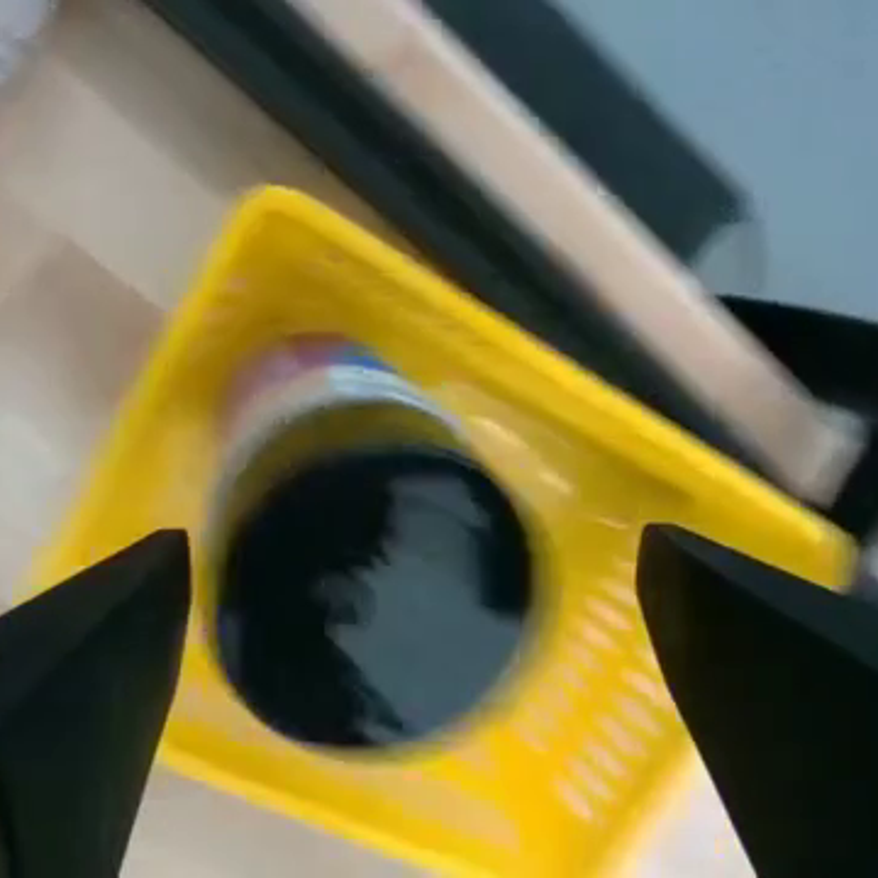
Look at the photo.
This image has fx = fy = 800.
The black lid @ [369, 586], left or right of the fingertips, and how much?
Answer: 0.4 inches left
